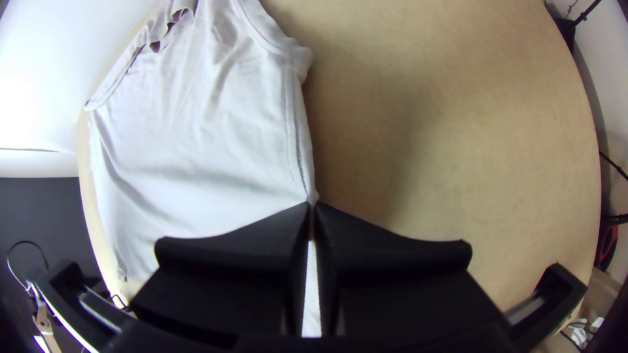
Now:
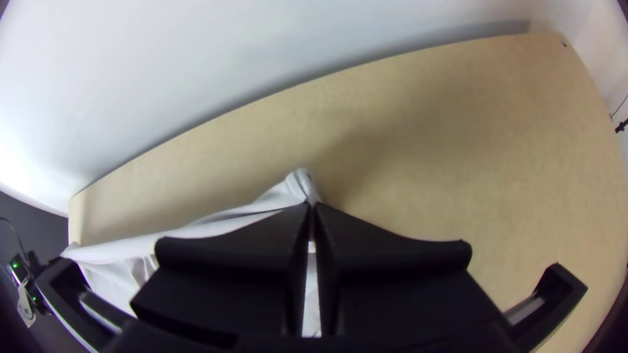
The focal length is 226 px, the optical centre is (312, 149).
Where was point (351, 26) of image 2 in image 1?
out of view
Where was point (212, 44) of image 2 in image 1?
out of view
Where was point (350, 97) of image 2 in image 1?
out of view
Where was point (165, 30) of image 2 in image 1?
out of view
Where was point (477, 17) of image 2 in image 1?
out of view
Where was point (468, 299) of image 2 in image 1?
on the gripper
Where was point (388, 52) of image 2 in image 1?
out of view
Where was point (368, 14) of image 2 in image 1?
out of view
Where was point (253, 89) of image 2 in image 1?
out of view
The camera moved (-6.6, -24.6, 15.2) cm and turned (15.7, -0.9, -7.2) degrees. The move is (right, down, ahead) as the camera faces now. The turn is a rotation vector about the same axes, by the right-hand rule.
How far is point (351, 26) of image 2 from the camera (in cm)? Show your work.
Match in image 1: out of view, so can't triangulate
Estimated depth ≈ 18.3 cm
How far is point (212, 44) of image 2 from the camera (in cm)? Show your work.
Match in image 1: out of view, so can't triangulate
Estimated depth ≈ 17.0 cm
